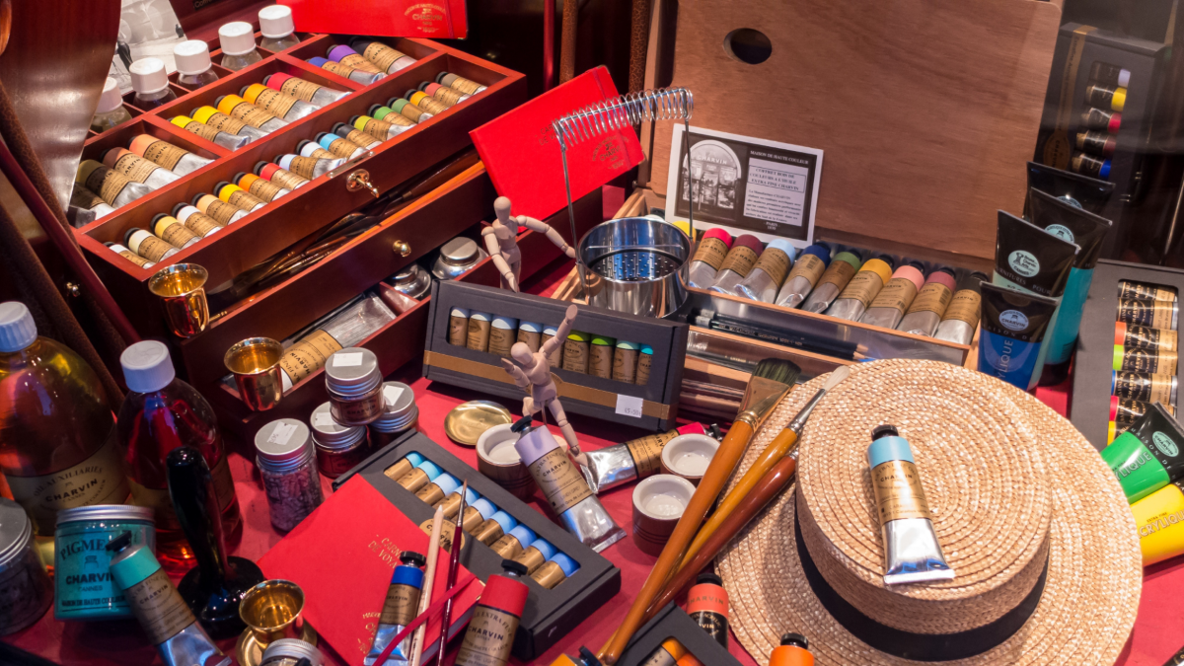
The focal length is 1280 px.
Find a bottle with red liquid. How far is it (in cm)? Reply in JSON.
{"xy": [162, 432], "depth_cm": 91.2}
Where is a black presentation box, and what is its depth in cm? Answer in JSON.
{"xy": [486, 563], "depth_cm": 90.7}
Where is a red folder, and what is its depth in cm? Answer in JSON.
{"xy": [356, 567], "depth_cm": 90.7}
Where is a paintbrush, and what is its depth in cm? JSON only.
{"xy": [709, 488], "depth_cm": 91.4}
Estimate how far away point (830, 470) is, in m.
0.845
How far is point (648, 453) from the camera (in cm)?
101.5
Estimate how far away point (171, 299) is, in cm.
95.1
